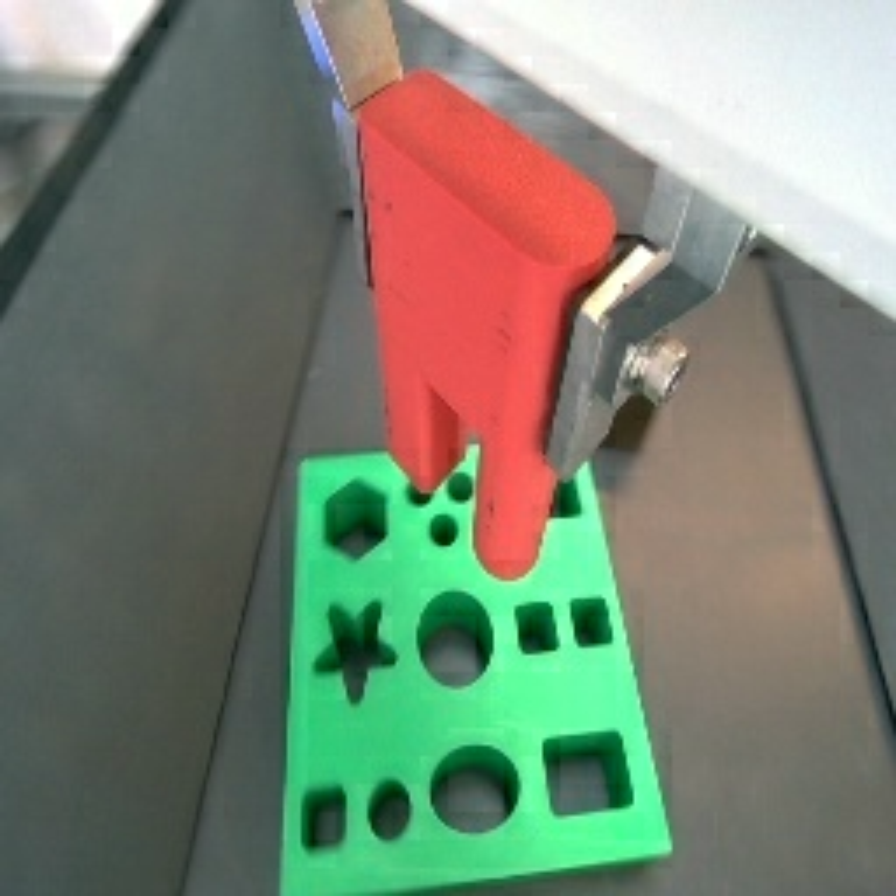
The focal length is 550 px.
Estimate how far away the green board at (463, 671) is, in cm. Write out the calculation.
Physical size ≈ 22.7 cm
Opposite edges: (293, 677), (632, 667)
Size in pixels = √((632 − 293)² + (677 − 667)²) = 339 px
Depth = focal length × physical size ÷ size in pixels = 550 × 22.7 ÷ 339 = 36.8 cm
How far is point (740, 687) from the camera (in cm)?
41.2
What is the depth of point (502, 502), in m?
0.166
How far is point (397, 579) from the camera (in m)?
0.394
